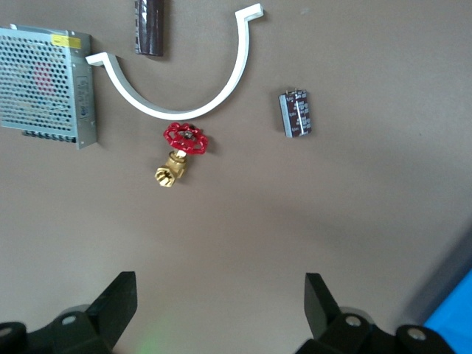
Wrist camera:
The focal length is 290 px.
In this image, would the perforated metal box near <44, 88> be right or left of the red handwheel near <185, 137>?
left
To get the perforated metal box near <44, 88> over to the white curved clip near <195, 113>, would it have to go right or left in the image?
right
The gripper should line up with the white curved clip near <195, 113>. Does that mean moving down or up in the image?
up
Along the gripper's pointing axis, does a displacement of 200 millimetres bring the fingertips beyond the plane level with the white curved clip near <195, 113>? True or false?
true
